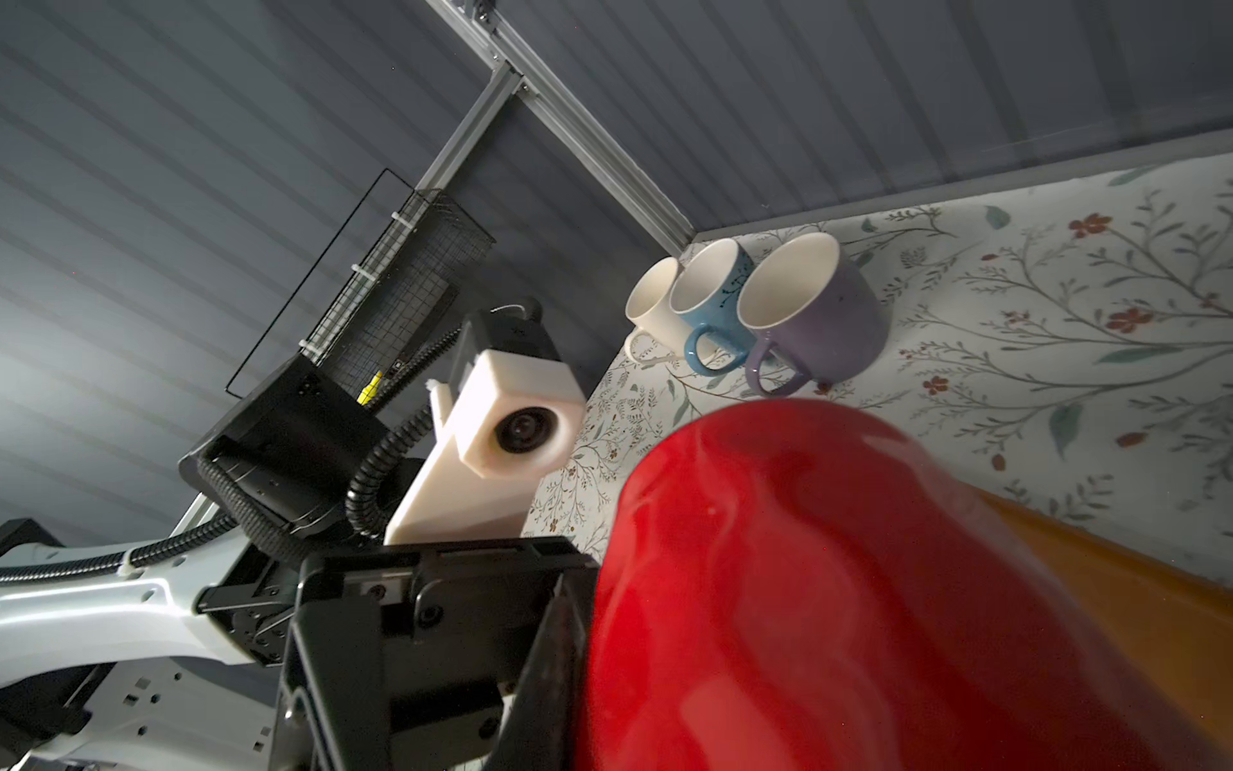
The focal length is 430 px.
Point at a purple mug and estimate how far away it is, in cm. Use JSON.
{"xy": [811, 311], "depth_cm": 30.9}
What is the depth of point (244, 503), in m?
0.180
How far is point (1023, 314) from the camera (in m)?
0.275
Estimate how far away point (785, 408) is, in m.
0.088
